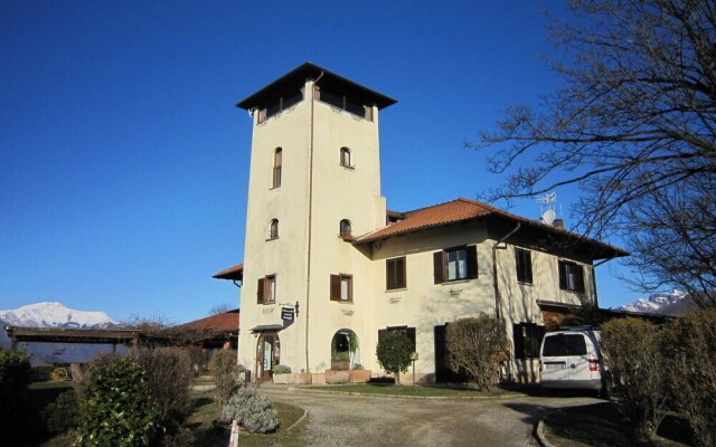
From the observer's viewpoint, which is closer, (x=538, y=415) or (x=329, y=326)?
(x=538, y=415)

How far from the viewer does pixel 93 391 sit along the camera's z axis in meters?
8.34

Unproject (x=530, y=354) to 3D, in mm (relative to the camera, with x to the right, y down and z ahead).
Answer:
(6807, 5177, 22109)

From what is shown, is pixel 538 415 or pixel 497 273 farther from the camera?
pixel 497 273

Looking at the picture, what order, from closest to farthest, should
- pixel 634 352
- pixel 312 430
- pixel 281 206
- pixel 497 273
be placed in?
1. pixel 634 352
2. pixel 312 430
3. pixel 497 273
4. pixel 281 206

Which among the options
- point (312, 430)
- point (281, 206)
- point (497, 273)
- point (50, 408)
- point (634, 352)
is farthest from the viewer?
point (281, 206)

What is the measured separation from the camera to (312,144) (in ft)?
85.5

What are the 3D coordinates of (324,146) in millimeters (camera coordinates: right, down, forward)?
(-1564, -3632, 26609)

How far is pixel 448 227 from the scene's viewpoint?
23719 millimetres

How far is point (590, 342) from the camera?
50.6ft

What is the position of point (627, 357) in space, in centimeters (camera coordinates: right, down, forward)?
(430, 214, 897)

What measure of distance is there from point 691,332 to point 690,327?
10 cm

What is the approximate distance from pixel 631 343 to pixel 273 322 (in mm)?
18650

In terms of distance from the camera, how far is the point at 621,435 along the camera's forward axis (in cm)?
961

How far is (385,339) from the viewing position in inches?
819

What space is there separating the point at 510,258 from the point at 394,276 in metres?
5.56

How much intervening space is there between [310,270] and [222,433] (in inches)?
518

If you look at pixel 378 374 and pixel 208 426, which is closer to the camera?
pixel 208 426

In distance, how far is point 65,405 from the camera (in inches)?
554

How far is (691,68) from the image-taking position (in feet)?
28.5

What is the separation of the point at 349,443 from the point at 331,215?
16.5m

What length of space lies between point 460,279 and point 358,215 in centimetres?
676

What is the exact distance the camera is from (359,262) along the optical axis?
87.7 ft
